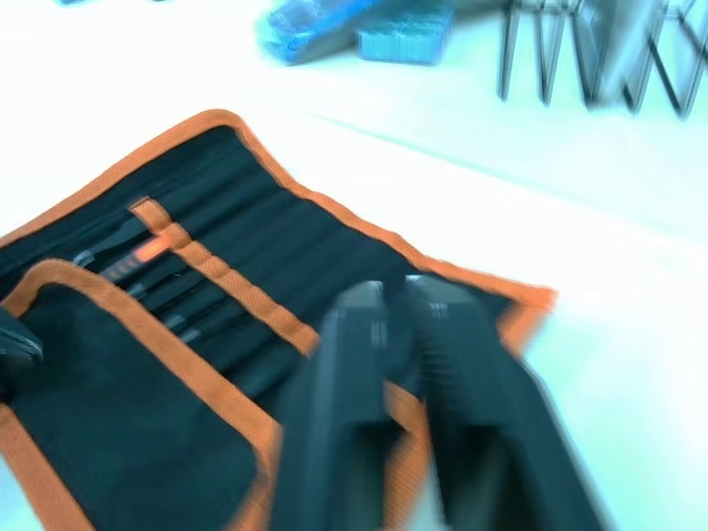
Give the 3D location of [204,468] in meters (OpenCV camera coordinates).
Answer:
(-0.048, 0.066, 0.138)

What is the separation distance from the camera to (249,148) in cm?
24.7

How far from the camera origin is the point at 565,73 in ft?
1.050

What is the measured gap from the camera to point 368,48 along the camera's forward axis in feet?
1.169

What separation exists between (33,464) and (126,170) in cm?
14.3

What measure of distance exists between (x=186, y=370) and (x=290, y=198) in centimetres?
10.3

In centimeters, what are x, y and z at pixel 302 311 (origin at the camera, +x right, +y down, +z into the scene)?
(-2.0, 2.0, 17.5)

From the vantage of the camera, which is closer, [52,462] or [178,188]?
[52,462]

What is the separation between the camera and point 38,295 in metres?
0.187

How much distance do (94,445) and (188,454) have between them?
0.033 metres

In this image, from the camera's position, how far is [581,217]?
216mm

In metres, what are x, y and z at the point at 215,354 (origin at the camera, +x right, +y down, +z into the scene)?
(-0.052, 0.035, 0.165)

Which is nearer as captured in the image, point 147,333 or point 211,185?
point 147,333

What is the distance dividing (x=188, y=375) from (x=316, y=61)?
0.979 feet

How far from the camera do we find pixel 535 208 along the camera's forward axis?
8.73 inches

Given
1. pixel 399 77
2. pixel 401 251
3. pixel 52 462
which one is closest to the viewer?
pixel 52 462

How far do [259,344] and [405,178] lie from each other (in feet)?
0.415

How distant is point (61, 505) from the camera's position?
0.132m

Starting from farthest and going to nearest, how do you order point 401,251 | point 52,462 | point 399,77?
point 399,77 > point 401,251 > point 52,462

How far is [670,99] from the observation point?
29.5 centimetres

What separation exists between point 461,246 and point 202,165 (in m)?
0.143

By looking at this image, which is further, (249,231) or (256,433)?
(249,231)

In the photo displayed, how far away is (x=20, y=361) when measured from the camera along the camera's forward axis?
0.155 metres
